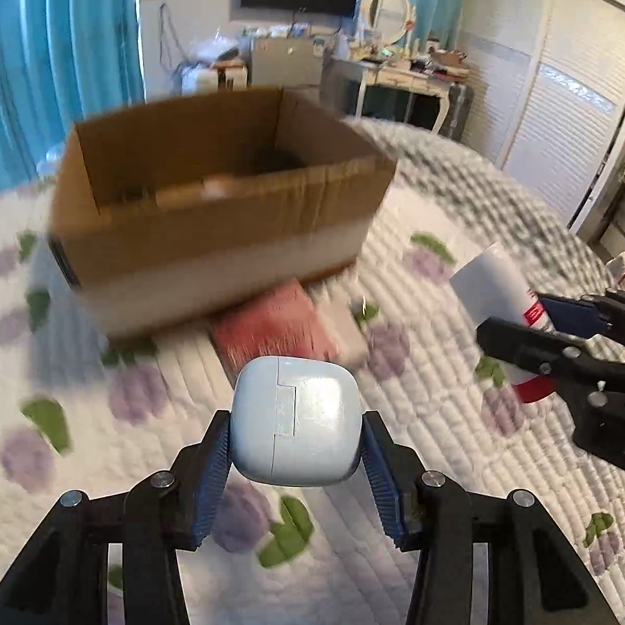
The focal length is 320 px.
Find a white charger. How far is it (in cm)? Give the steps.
Position in the image: (298, 414)
Endpoints: (231, 418), (361, 425)
Span in the image = √((361 − 231)² + (425 − 418)²) = 130 px
Real span ≈ 4.5 cm
Distance = focal length × real span / span in the image = 320 × 4.5 / 130 = 11.1 cm
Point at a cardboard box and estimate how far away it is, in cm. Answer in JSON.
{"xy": [185, 207], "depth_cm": 13.5}
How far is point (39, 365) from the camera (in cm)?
18.2
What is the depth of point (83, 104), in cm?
115.1
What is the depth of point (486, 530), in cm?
6.1
